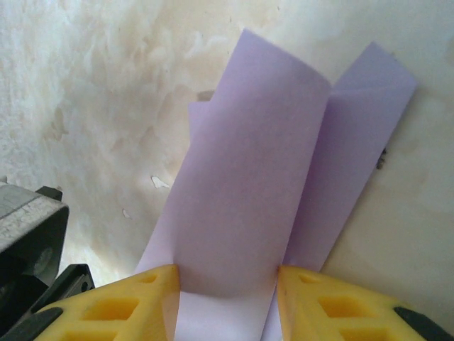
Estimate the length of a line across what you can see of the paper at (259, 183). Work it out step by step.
Actual size ~ 5.4 cm
Opposite edges: (191, 147), (341, 227)
Size in the image = sqrt((341 - 191)**2 + (227 - 147)**2) = 170 px
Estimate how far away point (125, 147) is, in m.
0.17
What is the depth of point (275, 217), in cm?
8.7
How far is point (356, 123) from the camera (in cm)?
7.7
